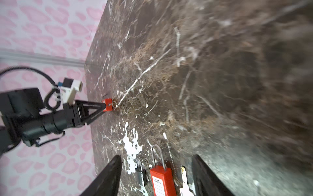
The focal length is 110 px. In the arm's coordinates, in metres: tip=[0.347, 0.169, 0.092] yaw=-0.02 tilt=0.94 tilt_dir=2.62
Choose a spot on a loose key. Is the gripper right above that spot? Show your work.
Loose key: pixel (184, 178)
Spot straight below the gripper: (200, 135)
Error right in the image ≈ -0.024 m
Error up in the image ≈ -0.069 m
Image right, in the arm's axes = (cos(yaw), sin(yaw)) = (cos(-0.02), sin(-0.02)) = (1.000, -0.020)
Image up, in the arm's axes = (-sin(yaw), cos(yaw)) = (0.020, 1.000)
Move = error right * image right + error up * image up = -0.024 * (1.000, -0.020) + (-0.069) * (0.020, 1.000) = (-0.025, -0.069) m
Target = tip + move = (0.347, 0.169) + (-0.025, -0.069) = (0.322, 0.100) m
Distance to move = sqrt((-0.025)^2 + (-0.069)^2) = 0.073 m
Lined up (within 0.02 m)? 0.073 >= 0.02, so no
